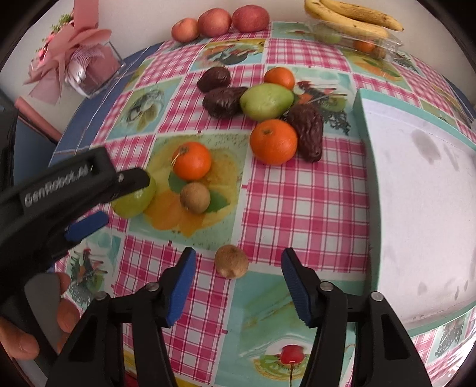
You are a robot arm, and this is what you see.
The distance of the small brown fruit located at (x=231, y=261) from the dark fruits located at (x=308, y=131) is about 11 cm.
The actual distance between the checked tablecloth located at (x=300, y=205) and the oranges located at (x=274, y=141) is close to 5 cm.
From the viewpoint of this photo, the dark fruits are 13 cm away.
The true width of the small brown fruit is 2 cm.
